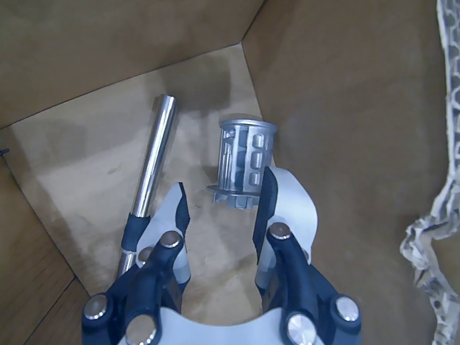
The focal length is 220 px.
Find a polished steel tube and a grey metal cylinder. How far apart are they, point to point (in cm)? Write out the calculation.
Polished steel tube: at (167, 107), depth ≈ 17.0 cm
Grey metal cylinder: at (246, 141), depth ≈ 15.8 cm
Difference across the image ≈ 6.9 cm
Depth difference = 17.0 - 15.8 = 1.2 cm
Straight-line distance = √(difference across the image² + depth difference²) = √(6.9² + 1.2²) = 7.0 cm
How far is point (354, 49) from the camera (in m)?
0.08
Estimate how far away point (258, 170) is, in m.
0.16
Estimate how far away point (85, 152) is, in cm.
17.7
